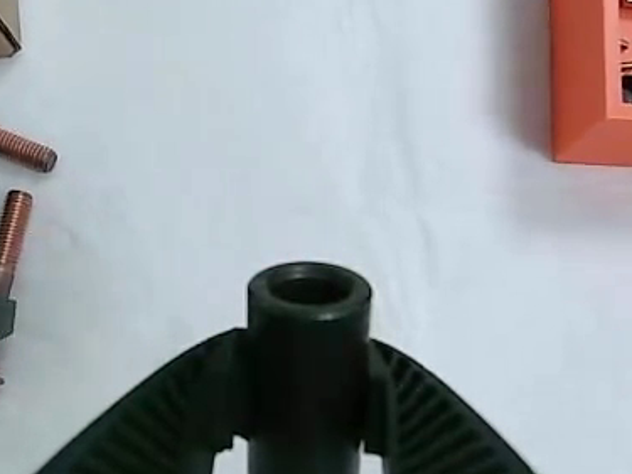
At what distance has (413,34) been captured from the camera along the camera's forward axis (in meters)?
0.30

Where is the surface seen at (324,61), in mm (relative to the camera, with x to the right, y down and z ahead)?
(3, -68, 297)

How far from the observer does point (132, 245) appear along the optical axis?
0.28 m

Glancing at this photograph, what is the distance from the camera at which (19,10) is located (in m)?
0.30

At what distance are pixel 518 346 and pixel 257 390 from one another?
0.17 metres

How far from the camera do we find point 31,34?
0.30m

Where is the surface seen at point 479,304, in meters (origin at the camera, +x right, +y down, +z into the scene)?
(0.061, 0.025, 0.279)

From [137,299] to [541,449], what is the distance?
155 millimetres

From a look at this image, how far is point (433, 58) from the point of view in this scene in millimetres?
298

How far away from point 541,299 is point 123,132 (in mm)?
169

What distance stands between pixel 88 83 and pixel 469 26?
15.0cm

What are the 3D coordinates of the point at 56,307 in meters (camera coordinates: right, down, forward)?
(-0.093, 0.026, 0.276)

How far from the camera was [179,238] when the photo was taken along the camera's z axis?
0.924 ft

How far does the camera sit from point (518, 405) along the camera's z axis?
0.894 ft

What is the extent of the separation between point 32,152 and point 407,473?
0.22m

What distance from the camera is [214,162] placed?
0.943 feet

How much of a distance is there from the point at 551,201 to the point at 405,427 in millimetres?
195

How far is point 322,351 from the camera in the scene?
0.13m
